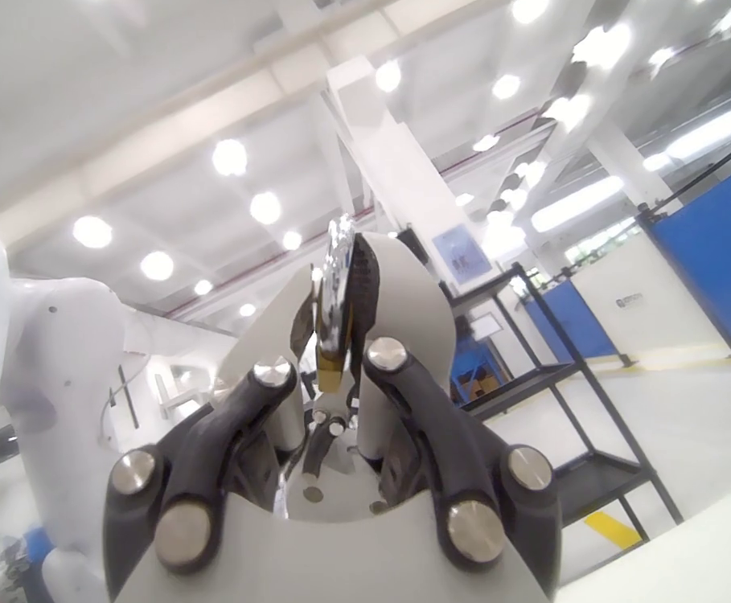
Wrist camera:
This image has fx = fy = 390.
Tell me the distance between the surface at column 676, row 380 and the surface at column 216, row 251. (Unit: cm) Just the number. 443
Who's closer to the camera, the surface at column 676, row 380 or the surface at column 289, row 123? surface at column 676, row 380
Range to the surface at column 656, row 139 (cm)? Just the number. 537
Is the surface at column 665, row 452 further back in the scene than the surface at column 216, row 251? No.
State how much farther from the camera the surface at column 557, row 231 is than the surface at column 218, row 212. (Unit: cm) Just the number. 185
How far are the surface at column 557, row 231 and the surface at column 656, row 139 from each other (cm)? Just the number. 189
